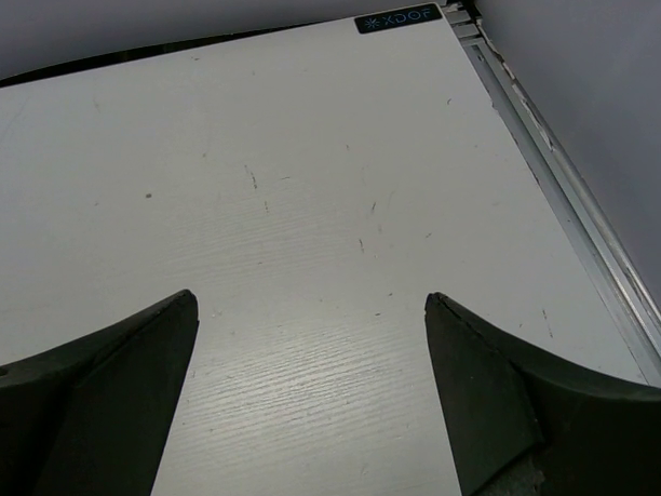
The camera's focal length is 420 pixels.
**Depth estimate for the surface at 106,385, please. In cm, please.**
around 8.7 cm

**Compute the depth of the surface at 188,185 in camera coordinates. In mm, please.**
around 443 mm

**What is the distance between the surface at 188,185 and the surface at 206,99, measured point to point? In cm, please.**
around 12.2 cm

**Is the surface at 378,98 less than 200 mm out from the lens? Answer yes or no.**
no

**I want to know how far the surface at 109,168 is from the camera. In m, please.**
around 0.461 m

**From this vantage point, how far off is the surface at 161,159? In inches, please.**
around 18.2 in

